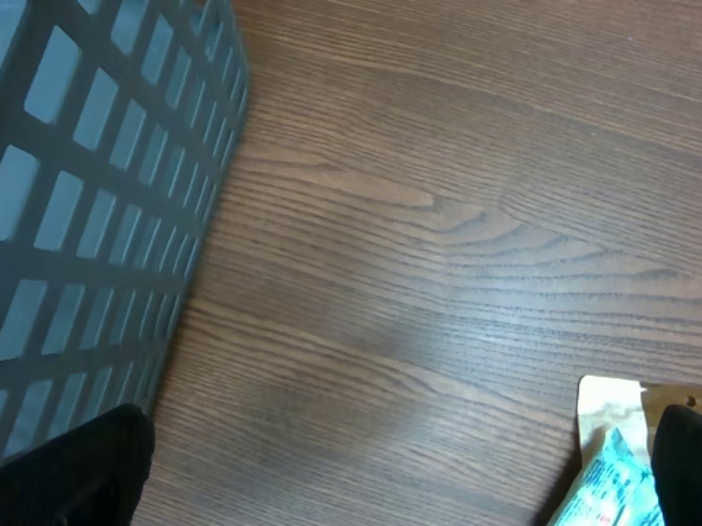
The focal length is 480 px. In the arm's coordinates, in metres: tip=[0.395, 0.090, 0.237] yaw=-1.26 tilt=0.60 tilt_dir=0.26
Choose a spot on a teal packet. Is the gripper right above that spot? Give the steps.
Teal packet: pixel (613, 498)
Where the gripper would land: (379, 362)
Error right in the picture ≈ 0.148 m
Error up in the picture ≈ -0.081 m
Picture right, in the arm's axes = (cos(yaw), sin(yaw)) = (cos(-1.26), sin(-1.26)) = (0.306, -0.952)
Picture up, in the arm's axes = (-sin(yaw), cos(yaw)) = (0.952, 0.306)
Move = error right · picture right + error up · picture up = 0.148 · (0.306, -0.952) + (-0.081) · (0.952, 0.306) = (-0.032, -0.166) m
Goal = tip + move = (0.395, 0.090) + (-0.032, -0.166) = (0.363, -0.076) m
Length of the move = √((-0.032)² + (-0.166)²) = 0.169 m
Lined up (within 0.02 m)? 0.169 ≥ 0.02, so no
